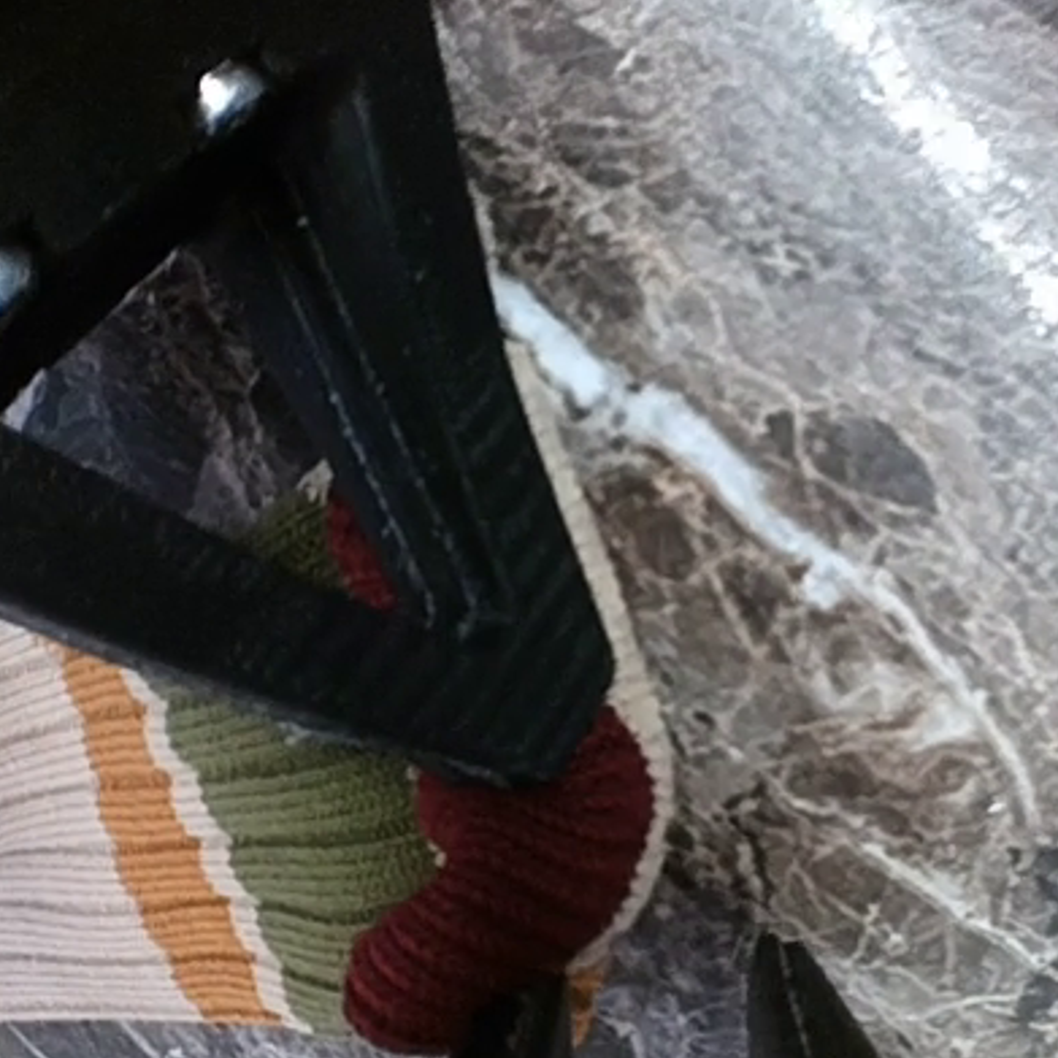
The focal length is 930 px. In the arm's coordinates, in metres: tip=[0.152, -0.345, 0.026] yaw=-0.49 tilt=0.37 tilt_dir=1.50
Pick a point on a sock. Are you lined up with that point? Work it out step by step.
Sock: at (47, 834)
Going straight down, the gripper lands at: (679, 925)
Offset right in the image ≈ -0.091 m
Offset up in the image ≈ 0.005 m
Image right, in the arm's axes = (cos(yaw), sin(yaw)) = (cos(-0.49), sin(-0.49)) = (0.882, -0.471)
Image up, in the arm's axes = (-sin(yaw), cos(yaw)) = (0.471, 0.882)
Move = offset right × image right + offset up × image up = -0.091 × (0.882, -0.471) + 0.005 × (0.471, 0.882) = (-0.078, 0.047) m
New position = tip + move = (0.152, -0.345) + (-0.078, 0.047) = (0.074, -0.298) m
Length of the move = √((-0.078)² + 0.047²) = 0.091 m
Lined up (within 0.02 m)? 0.091 ≥ 0.02, so no
